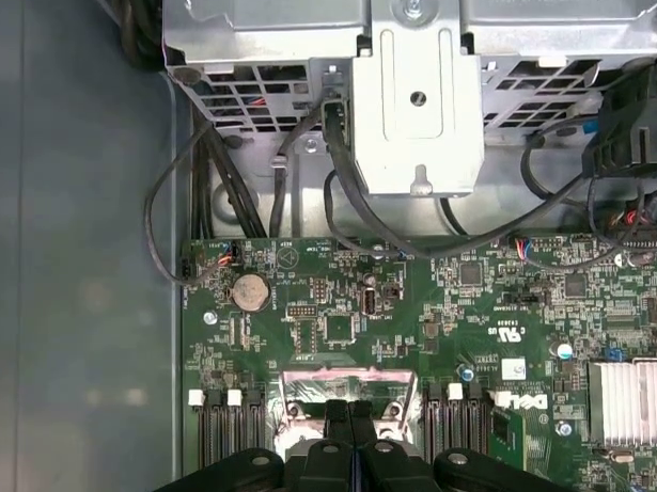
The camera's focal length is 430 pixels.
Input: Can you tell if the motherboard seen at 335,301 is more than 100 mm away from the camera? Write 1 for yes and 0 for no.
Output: 1
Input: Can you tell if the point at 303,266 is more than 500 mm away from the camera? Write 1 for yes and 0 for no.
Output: 0
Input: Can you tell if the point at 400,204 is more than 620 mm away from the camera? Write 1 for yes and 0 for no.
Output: 0
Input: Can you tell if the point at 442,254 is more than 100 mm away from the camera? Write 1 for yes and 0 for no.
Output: 1
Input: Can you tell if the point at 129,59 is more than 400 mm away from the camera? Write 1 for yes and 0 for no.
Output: 0
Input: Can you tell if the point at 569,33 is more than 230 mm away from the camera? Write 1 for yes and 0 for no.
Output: 0
